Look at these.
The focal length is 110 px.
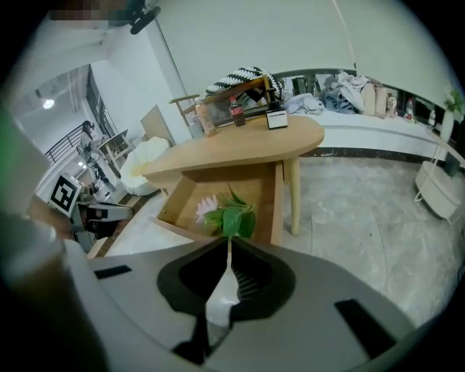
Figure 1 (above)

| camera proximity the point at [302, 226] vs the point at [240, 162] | the point at [240, 162] |
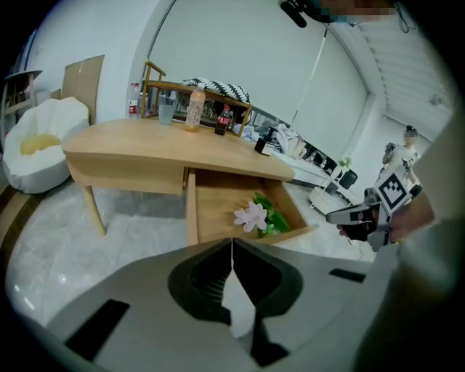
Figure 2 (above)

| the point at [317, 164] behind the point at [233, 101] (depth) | 131.8 cm |
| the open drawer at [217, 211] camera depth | 29.6 cm |
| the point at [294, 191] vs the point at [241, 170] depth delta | 117.4 cm |
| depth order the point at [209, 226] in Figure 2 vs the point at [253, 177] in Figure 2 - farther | the point at [253, 177] in Figure 2 |
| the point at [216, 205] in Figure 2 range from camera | 30.9 cm |
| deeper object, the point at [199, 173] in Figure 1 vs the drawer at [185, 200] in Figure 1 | the point at [199, 173] in Figure 1 |
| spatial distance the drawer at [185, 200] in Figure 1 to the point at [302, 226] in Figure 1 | 57.2 cm |
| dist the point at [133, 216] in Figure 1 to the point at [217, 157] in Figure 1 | 149.0 cm |
